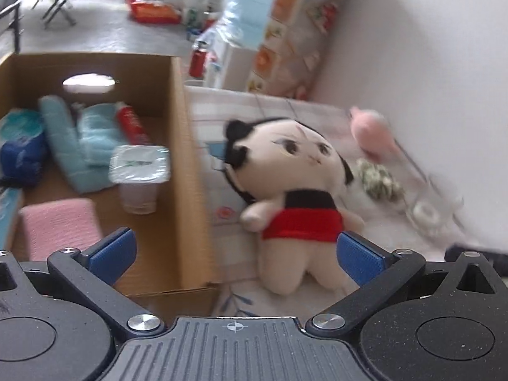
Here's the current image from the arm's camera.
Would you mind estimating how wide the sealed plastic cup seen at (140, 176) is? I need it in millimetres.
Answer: 61 mm
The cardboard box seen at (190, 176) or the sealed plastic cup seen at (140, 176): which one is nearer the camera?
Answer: the cardboard box
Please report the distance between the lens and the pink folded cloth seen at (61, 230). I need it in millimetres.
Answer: 266 mm
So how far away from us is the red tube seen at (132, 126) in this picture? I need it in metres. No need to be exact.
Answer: 0.42 m
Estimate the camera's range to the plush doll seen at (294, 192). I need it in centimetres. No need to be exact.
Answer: 32 cm
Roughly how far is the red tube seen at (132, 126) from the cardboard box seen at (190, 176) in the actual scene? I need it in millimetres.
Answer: 212 mm
